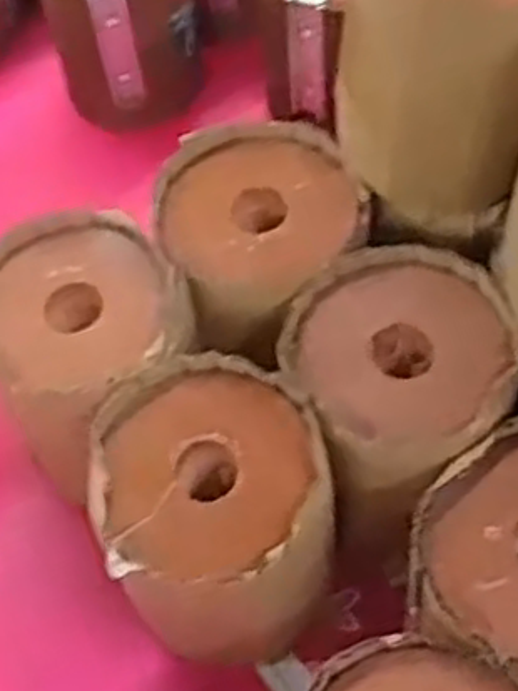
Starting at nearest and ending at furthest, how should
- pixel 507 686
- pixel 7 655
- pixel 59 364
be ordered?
pixel 507 686
pixel 59 364
pixel 7 655

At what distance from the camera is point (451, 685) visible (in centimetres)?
32.9

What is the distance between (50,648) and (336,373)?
0.593 feet

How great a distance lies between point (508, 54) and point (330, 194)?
10.7 cm

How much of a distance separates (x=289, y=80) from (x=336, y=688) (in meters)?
0.319

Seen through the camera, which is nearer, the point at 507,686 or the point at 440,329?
the point at 507,686

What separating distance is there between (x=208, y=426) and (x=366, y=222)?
0.359 feet

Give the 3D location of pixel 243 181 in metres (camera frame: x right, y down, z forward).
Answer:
(-0.007, -0.068, 0.430)

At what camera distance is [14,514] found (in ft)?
1.614

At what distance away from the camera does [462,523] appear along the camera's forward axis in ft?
1.175

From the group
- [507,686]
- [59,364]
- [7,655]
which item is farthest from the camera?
[7,655]

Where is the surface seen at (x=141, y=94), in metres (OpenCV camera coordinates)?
(-0.063, -0.135, 0.560)

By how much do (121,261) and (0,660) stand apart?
0.586 ft

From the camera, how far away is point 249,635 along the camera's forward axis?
398 mm

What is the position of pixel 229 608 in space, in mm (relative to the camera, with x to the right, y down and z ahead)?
(-11, 96, 395)

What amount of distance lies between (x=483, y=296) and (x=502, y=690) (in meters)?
0.144

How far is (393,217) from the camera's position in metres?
0.429

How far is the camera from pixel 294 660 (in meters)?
0.435

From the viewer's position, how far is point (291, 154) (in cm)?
43.8

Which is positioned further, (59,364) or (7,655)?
(7,655)

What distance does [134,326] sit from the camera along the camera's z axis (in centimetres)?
40.2

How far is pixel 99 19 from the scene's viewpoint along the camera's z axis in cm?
52.1
